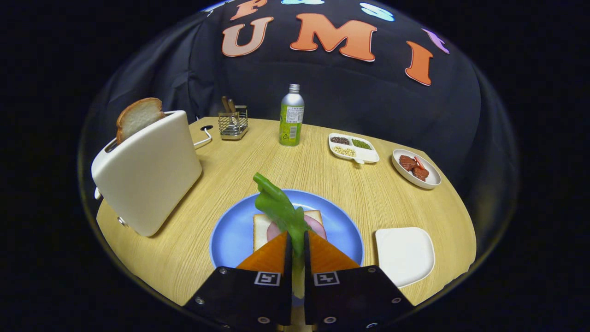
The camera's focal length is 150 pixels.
How far are the blue plate at (230,235) and the bread at (263,226) from each other?

approximately 0.050 m

What is the depth value of the blue plate at (230,235)?

approximately 0.174 m

What is the Euclidean distance between pixel (320,163) and pixel (186,173)?

approximately 0.304 m

Does the bread at (263,226) lie farther from the camera than pixel (410,210)? (yes/no)

no

